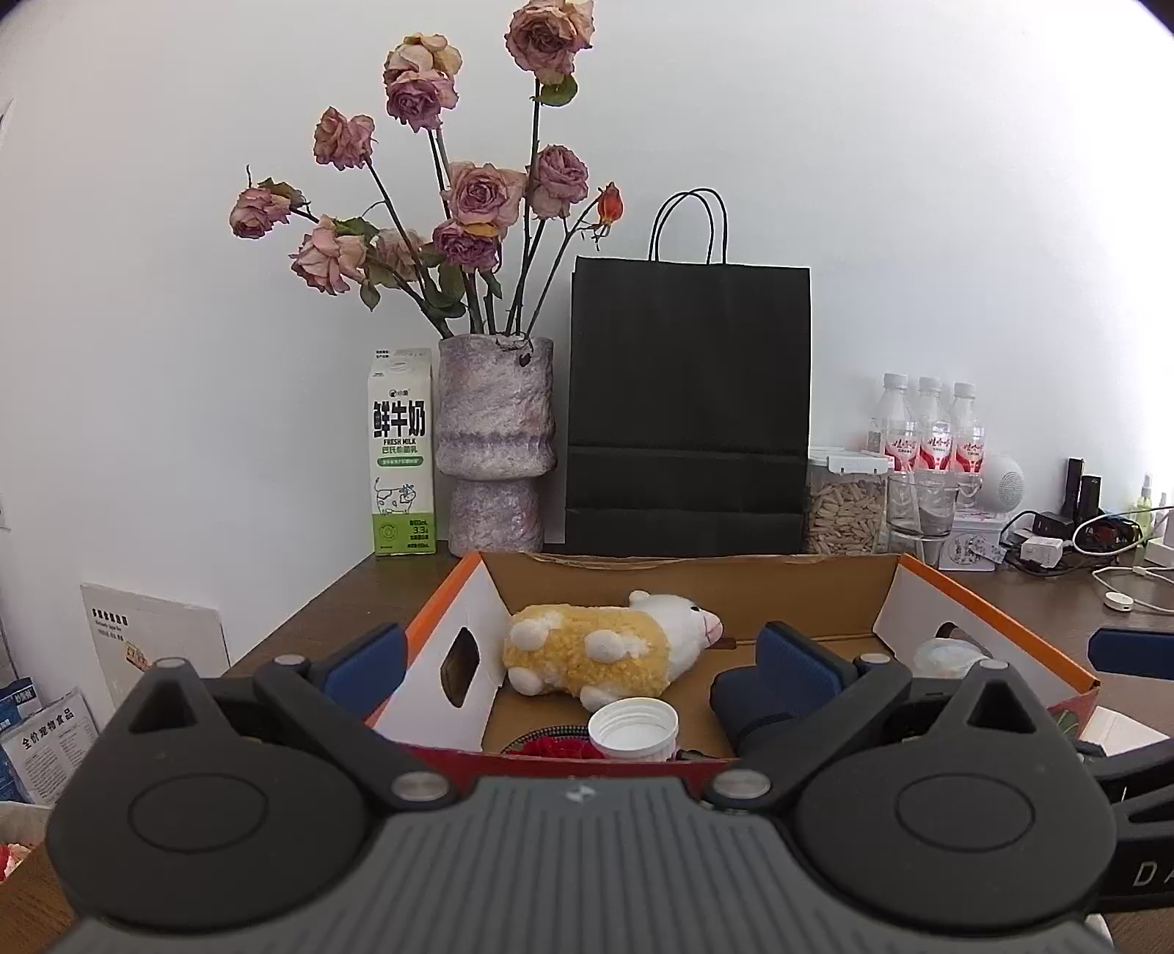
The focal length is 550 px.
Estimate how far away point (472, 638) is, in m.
0.311
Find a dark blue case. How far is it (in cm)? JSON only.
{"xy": [742, 705], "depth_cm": 26.6}
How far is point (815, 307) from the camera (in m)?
0.629
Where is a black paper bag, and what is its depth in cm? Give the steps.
Pixel: (690, 412)
Opposite edges: (570, 370), (810, 376)
Size in pixels = √((810 − 570)² + (376 − 370)²) = 240 px
Real size ≈ 24.9 cm
Distance from the camera = focal length × real size ÷ size in pixels = 550 × 24.9 ÷ 240 = 57.1 cm
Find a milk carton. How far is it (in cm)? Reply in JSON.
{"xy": [400, 456], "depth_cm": 58.5}
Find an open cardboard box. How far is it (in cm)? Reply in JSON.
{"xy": [976, 610], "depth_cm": 27.1}
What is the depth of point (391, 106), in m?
0.363
